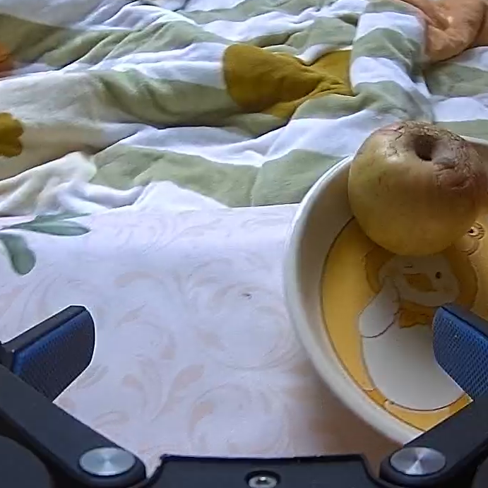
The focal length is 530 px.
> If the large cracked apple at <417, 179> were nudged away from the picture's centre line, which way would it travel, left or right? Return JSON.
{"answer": "right"}
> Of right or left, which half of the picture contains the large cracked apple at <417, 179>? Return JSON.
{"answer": "right"}
